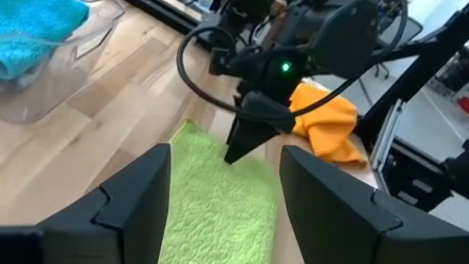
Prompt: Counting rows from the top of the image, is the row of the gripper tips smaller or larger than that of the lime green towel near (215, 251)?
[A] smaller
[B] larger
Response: A

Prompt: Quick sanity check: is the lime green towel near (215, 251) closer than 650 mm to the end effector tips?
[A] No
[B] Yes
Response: B

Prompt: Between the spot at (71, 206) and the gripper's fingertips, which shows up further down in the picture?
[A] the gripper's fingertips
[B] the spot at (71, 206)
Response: B

